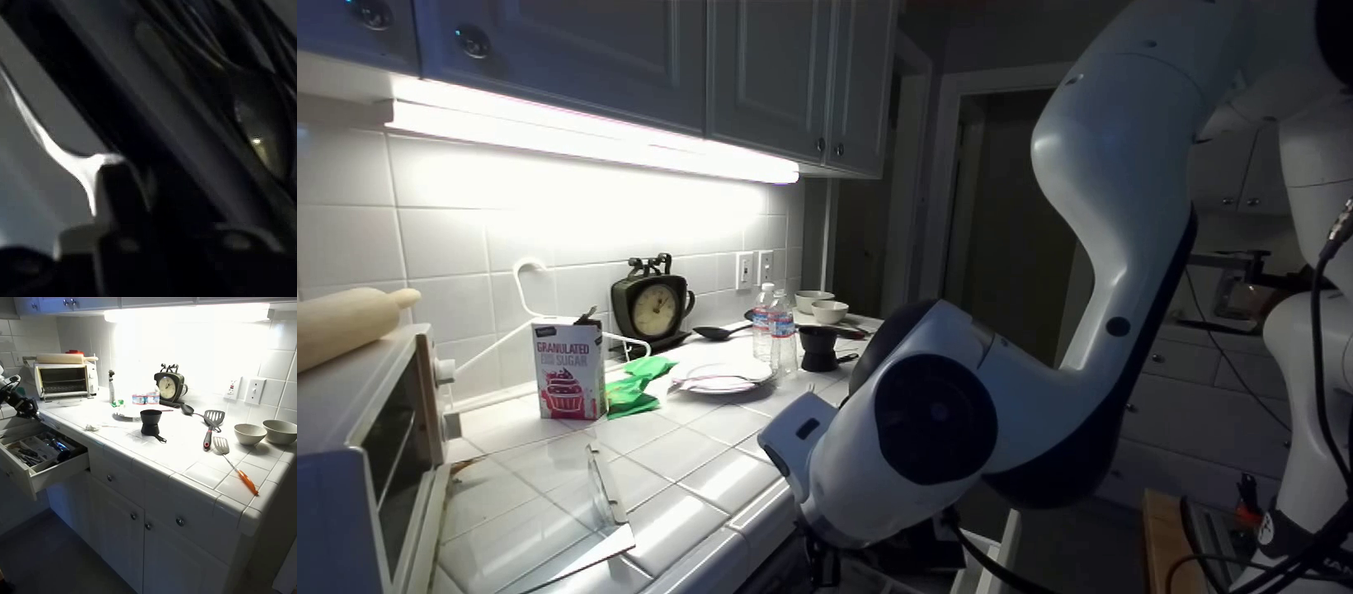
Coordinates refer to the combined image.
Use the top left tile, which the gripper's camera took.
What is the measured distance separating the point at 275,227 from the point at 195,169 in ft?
0.142

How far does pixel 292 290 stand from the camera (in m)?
0.113

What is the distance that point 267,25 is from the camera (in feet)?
1.056

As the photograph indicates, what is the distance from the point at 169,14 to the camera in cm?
35.3

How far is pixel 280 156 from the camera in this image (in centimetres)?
33.2

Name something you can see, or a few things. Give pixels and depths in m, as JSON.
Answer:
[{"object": "utensil", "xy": [9, 91], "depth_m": 0.221}]

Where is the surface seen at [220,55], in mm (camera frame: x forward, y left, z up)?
(344, -32, 43)

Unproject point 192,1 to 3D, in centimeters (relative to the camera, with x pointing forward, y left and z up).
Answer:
(34.8, -2.0, 6.8)

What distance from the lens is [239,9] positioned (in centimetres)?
33.0

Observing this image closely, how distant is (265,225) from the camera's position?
0.349m

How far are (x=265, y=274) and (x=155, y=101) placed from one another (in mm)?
234

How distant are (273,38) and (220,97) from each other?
0.039 metres

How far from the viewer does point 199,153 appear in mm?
350

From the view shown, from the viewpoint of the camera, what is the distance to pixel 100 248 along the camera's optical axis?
0.421 feet
